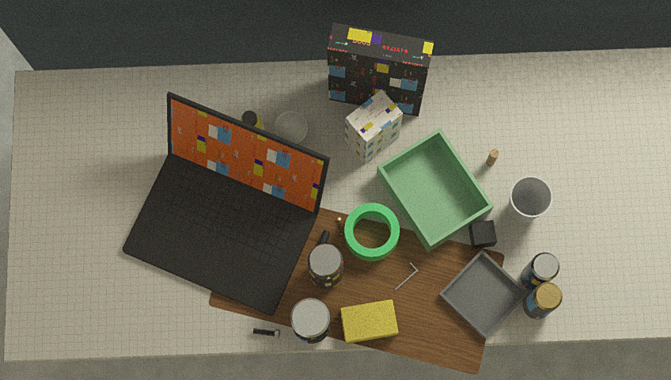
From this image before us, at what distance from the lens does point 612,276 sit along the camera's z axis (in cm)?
213.0

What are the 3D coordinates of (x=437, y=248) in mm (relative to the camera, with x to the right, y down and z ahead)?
(203, 116, 2147)

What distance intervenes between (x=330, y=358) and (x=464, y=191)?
36.72 inches

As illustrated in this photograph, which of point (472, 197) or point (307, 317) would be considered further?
point (472, 197)

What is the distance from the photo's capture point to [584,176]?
2.181m

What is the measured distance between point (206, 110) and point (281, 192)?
0.240 m

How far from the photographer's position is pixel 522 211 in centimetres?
216.0

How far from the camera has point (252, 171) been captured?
2.115 meters

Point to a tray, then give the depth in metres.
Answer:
(483,294), 2.120 metres

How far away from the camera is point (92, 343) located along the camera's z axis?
6.912 feet

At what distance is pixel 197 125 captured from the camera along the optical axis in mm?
2061

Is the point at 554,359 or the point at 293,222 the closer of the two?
the point at 293,222

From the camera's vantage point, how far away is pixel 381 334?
207.2 cm

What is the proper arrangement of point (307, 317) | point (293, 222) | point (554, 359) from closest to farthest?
point (307, 317), point (293, 222), point (554, 359)

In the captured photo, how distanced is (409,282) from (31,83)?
0.885 metres

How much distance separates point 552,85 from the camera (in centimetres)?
223.0

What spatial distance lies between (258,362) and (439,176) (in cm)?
99.9

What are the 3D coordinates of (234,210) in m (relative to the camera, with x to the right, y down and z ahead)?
(-0.202, 0.040, 2.157)
